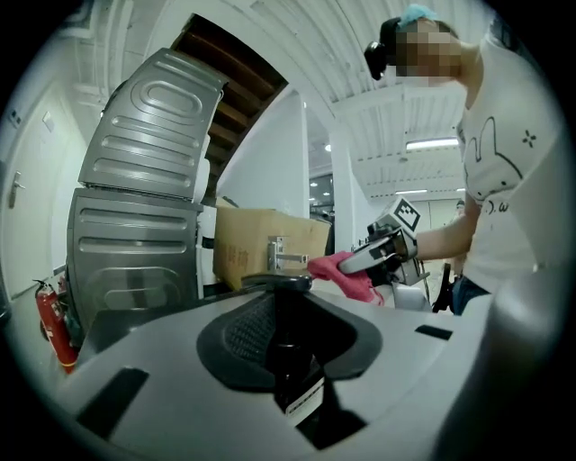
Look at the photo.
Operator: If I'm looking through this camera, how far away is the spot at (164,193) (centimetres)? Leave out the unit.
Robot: 40.7
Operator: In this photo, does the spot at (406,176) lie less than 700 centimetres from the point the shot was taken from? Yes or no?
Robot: Yes.
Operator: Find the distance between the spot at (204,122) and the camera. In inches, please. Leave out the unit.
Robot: 20.1
